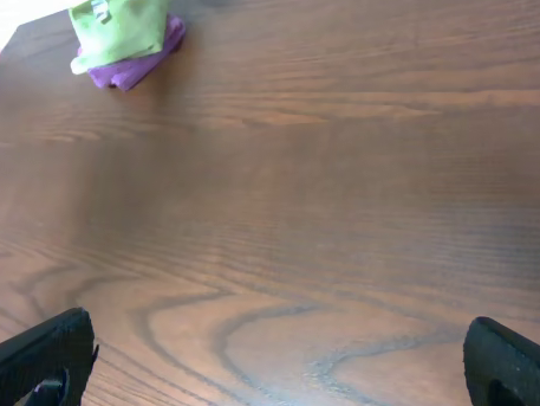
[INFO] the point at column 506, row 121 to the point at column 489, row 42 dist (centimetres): 8.7
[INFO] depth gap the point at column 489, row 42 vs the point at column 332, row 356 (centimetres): 5.0
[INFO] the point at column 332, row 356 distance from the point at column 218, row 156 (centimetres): 24.1
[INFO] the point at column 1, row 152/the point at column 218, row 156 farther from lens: point at column 1, row 152
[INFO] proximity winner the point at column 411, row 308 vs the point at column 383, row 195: point at column 411, row 308
